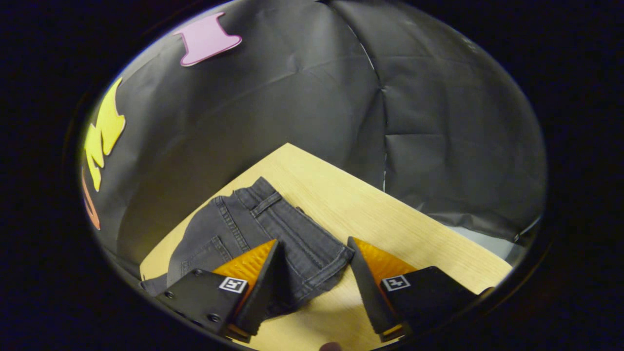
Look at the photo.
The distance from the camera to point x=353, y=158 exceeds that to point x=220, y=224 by 32cm.
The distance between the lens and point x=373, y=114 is 46cm.
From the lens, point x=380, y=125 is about 51cm away.
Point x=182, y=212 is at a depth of 33cm.
